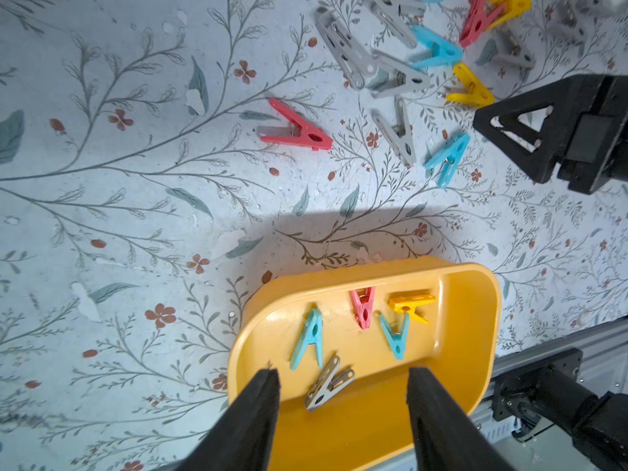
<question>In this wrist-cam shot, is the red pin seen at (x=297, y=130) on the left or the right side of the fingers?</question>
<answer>To grasp the red pin seen at (x=297, y=130), the jaws have to slide left.</answer>
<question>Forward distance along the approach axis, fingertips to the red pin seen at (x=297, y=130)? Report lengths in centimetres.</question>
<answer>The red pin seen at (x=297, y=130) lies ahead of the gripper tips, along the gripper axis, by 16.5 centimetres.</answer>
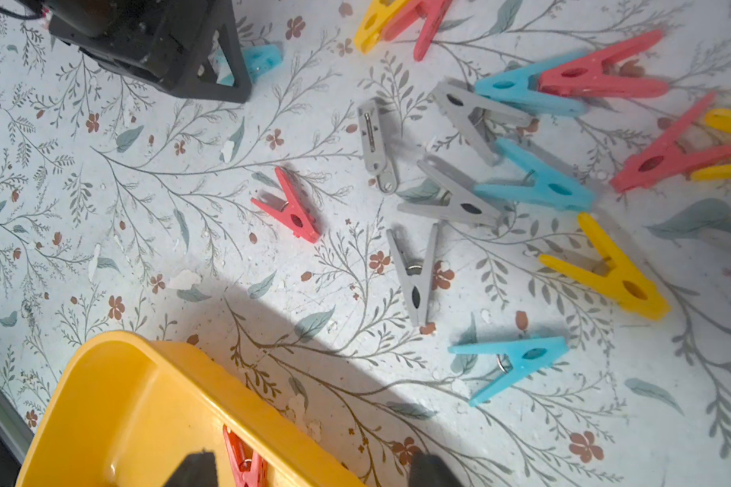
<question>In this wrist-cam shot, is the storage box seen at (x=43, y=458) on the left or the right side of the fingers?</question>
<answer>To grasp the storage box seen at (x=43, y=458), the jaws have to slide left.</answer>
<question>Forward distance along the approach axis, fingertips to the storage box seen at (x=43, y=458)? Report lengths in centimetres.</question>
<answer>The storage box seen at (x=43, y=458) lies ahead of the gripper tips, along the gripper axis, by 11.3 centimetres.</answer>
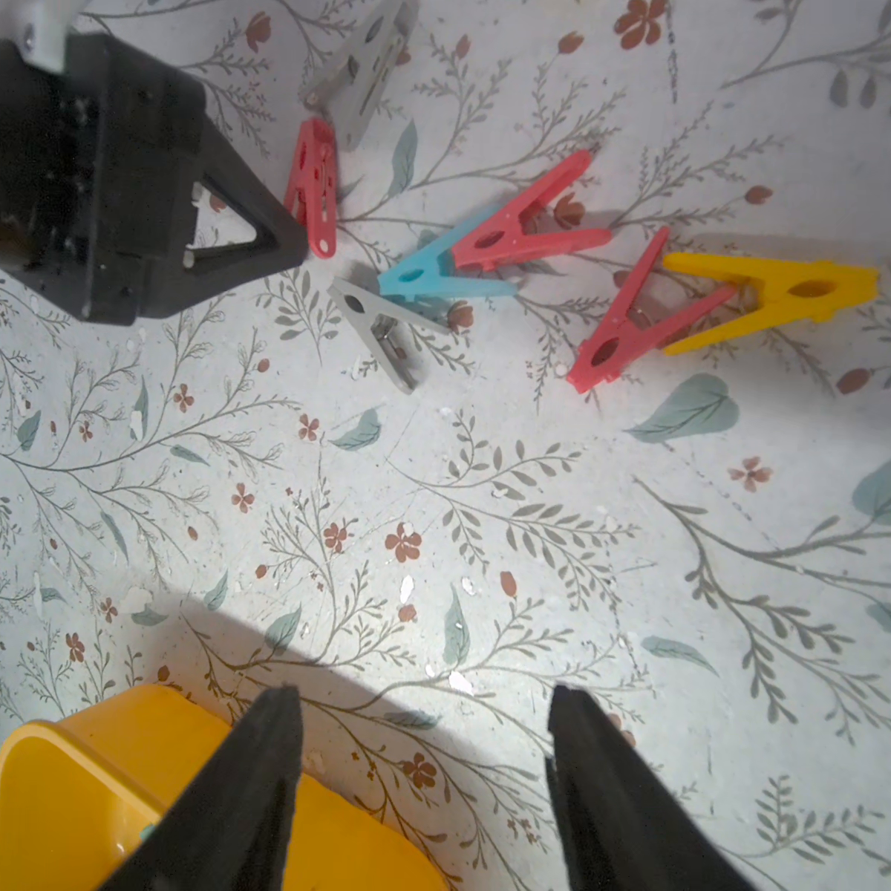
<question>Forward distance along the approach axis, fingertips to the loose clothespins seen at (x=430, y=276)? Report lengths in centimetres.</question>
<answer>The loose clothespins seen at (x=430, y=276) lie ahead of the gripper tips, along the gripper axis, by 13.8 centimetres.</answer>
